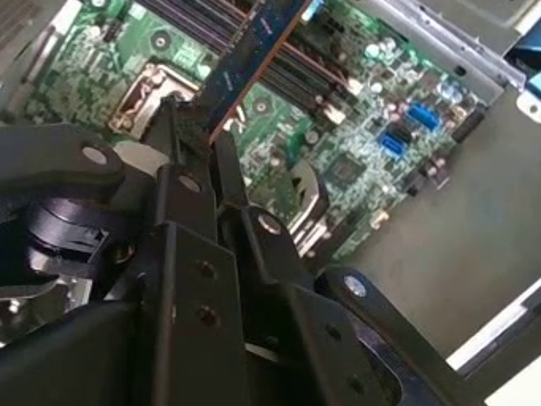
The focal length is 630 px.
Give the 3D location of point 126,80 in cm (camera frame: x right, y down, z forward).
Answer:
(-8.9, -7.6, 37.6)

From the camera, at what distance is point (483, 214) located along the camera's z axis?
1.228ft

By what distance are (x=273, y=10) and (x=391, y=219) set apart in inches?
12.03

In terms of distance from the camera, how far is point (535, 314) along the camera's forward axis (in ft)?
0.963

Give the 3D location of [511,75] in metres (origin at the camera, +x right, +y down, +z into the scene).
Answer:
(0.095, -0.051, 0.264)

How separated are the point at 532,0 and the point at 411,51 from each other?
137mm

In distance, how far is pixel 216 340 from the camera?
79 mm

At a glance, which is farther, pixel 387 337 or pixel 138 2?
pixel 138 2

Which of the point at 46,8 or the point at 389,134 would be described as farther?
the point at 389,134

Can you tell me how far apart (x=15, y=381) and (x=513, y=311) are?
0.266 m

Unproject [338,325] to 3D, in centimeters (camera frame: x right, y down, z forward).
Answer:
(1.0, 1.8, 9.6)

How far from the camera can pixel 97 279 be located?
108mm

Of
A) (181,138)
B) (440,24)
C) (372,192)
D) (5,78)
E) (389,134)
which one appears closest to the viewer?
(181,138)

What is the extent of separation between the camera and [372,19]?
1.228 feet

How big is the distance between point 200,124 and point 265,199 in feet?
0.798

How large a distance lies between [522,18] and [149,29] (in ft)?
0.664

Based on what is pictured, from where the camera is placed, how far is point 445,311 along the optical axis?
36.2cm

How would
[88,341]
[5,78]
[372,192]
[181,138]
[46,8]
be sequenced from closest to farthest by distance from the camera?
[88,341] < [181,138] < [5,78] < [46,8] < [372,192]

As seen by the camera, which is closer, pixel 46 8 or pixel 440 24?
pixel 46 8

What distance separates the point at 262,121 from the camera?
0.400m

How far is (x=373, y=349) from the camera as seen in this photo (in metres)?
0.109

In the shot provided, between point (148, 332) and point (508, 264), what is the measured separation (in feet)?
0.965

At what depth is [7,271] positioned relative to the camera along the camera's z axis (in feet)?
0.320
